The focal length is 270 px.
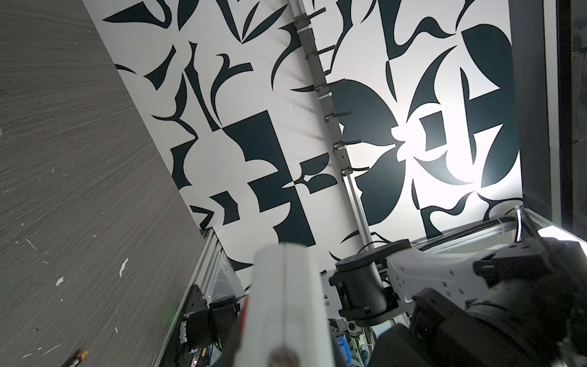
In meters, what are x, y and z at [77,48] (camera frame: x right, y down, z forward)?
(-0.420, -0.246, 0.490)

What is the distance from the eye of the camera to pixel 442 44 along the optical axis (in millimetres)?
683

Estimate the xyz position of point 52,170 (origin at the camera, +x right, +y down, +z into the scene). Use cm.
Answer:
(-35.2, -1.8, 37.4)

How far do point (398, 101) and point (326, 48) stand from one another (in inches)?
9.22

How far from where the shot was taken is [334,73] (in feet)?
2.27

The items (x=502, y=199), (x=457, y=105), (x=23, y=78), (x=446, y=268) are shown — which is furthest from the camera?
(x=502, y=199)

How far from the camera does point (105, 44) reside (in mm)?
630

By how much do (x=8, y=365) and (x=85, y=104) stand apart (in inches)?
14.81

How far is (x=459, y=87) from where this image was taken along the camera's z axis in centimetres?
72.5

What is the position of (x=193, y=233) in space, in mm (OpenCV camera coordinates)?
(-271, 124, 720)

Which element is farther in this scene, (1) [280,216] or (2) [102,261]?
(1) [280,216]

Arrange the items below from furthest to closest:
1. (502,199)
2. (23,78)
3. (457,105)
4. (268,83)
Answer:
(502,199), (457,105), (268,83), (23,78)

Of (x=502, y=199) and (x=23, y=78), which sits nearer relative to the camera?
(x=23, y=78)

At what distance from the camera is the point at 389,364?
0.15 m

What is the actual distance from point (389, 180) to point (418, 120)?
17.4 cm

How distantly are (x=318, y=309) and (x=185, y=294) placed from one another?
621mm

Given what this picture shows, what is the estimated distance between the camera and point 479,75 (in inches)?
28.17

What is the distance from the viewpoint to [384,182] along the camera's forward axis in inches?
31.94

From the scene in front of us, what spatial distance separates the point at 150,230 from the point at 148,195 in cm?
7.4

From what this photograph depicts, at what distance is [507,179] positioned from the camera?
2.726 ft

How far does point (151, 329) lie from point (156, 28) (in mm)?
619

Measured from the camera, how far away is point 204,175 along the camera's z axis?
771 mm

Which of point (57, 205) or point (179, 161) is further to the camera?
point (179, 161)
